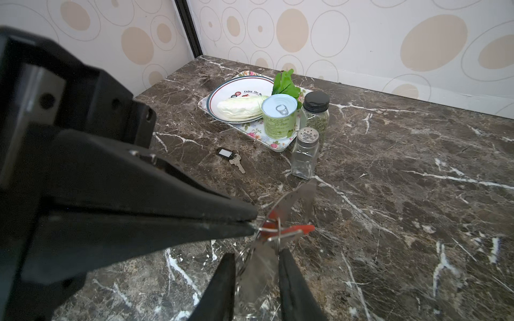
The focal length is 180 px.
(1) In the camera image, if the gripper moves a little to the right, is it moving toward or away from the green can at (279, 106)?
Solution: toward
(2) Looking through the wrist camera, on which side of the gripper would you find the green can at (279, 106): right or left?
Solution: right
